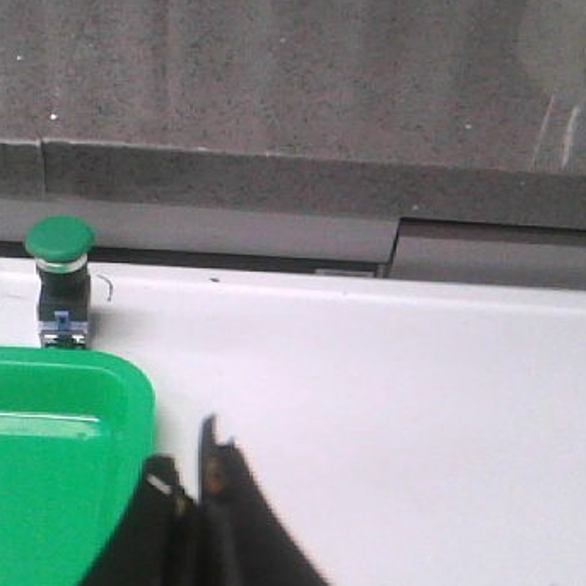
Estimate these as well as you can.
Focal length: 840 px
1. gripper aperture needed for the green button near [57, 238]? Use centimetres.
about 3.6 centimetres
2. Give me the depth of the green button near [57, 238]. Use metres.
about 0.461 metres
